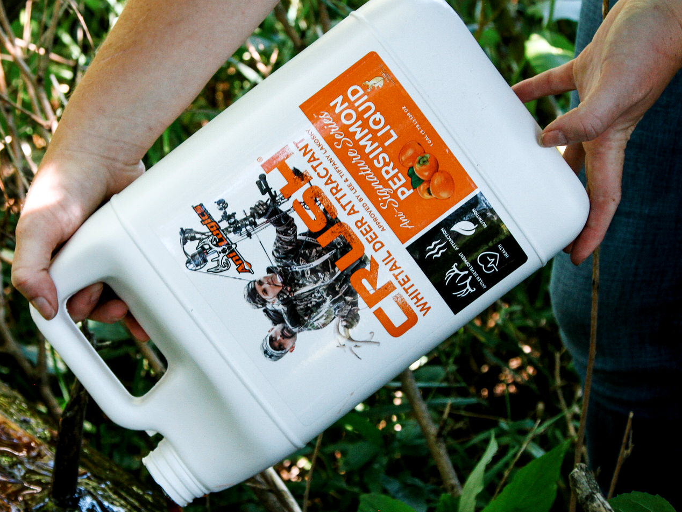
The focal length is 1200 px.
The camera's distance to the white plastic jug at (318, 240) comes out to 641 mm.
The camera's distance to the jug handle at (73, 340) comes out to 663 mm.
The white plastic jug at (318, 240) has a width of 165 mm.
The overall length of the white plastic jug at (318, 240) works out to 276 mm.
